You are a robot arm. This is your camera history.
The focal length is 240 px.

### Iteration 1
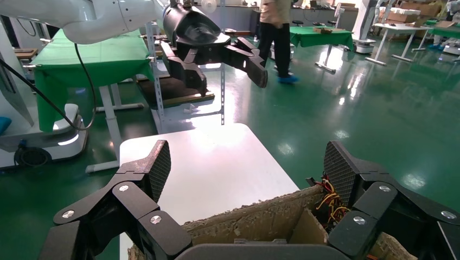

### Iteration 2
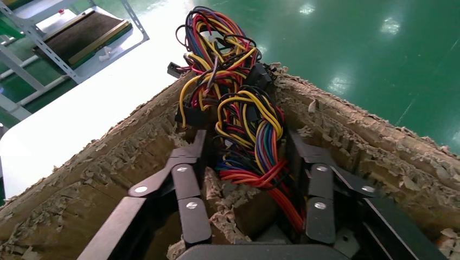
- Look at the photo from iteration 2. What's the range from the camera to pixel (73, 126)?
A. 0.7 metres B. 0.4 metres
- A
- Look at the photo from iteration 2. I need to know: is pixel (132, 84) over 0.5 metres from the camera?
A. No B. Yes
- B
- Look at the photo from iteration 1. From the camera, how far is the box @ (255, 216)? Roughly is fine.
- 0.4 metres
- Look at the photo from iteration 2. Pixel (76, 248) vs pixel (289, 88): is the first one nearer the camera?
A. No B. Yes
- A
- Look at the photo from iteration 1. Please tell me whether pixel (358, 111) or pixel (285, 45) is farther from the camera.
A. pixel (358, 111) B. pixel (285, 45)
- B
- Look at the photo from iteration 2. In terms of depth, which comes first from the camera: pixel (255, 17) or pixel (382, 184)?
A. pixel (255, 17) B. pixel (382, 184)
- B
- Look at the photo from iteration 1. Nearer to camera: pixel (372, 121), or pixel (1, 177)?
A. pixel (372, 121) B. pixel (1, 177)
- B
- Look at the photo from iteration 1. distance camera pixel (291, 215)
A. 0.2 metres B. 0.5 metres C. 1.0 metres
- B
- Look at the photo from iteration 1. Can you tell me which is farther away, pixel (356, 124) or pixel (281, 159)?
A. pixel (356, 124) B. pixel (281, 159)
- A
